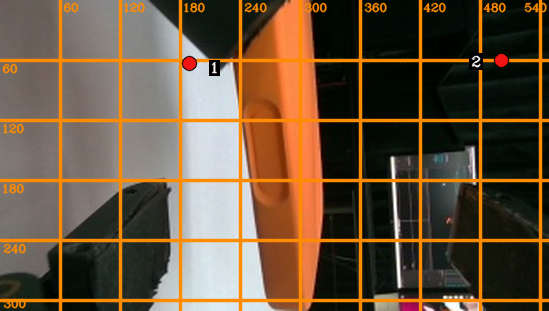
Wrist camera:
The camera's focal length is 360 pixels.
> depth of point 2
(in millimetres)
1854 millimeters.
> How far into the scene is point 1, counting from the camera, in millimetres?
235 millimeters.
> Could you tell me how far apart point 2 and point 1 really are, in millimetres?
2071 millimeters.
